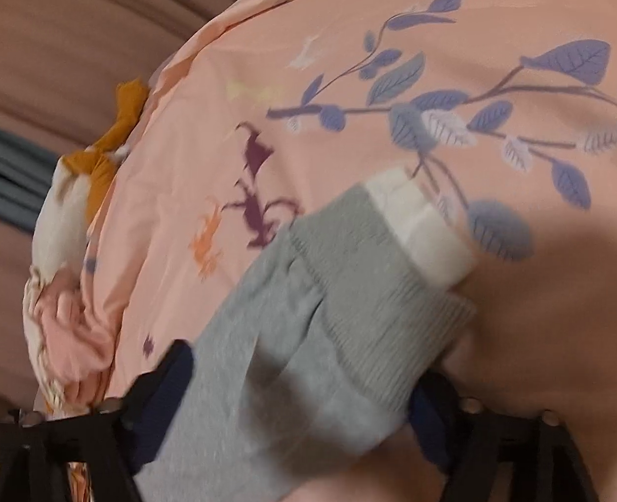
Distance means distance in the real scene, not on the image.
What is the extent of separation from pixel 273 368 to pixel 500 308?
9.6 centimetres

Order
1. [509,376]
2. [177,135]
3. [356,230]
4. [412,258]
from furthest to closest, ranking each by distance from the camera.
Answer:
[177,135] > [356,230] > [412,258] > [509,376]

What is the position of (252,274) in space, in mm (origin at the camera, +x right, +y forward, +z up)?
(-30, 162, -13)

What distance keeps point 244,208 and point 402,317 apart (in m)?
0.158

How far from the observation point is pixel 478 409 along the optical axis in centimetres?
6.6

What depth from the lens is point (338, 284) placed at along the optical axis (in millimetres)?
122

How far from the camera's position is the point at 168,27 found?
0.883 m

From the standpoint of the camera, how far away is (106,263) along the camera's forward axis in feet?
1.303

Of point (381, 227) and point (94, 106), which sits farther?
point (94, 106)

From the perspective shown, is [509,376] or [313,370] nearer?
[509,376]

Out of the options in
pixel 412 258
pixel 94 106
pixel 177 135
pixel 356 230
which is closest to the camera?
pixel 412 258

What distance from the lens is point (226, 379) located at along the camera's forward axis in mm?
148

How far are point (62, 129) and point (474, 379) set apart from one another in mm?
1322

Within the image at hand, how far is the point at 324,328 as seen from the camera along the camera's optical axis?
117mm

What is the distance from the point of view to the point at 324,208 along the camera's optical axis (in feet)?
0.464

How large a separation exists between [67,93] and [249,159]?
1144 mm

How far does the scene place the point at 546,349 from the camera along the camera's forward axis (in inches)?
2.69

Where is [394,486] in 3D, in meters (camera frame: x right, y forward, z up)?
(0.032, 0.081, -0.083)

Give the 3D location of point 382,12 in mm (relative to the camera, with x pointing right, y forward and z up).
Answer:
(65, 192, 202)

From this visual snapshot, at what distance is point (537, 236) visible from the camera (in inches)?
3.21

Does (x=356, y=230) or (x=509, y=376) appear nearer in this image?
(x=509, y=376)

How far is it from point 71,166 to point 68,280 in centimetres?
31.7
